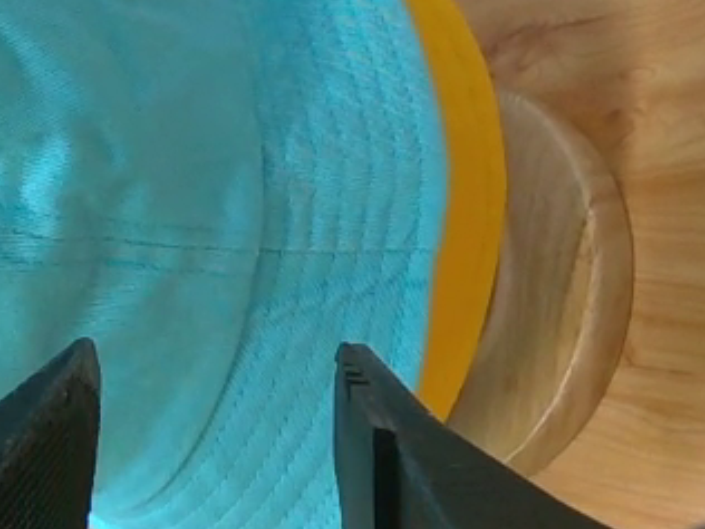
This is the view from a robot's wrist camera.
1. Which is farther from the spot the photo was taken from, the yellow hat located at <460, 157> or the wooden stand located at <561, 271>? Tell me briefly.
The wooden stand, it's more distant.
2. How far are the spot at pixel <146, 260> and the yellow hat located at <460, 157> from each other? Tell me briefly.
Looks like 86 mm.
3. In terms of distance to the camera, which is greater: the spot at pixel <565, 400> or the spot at pixel <433, 56>? Tell me briefly.
It's the spot at pixel <565, 400>.
4. whether the spot at pixel <134, 72> is farther from the viewer than the spot at pixel <398, 215>
No.
5. Based on this photo, what's the distance between the spot at pixel <665, 18> and the wooden stand located at <561, 271>? Tell me briefly.
Around 91 mm, point to point.
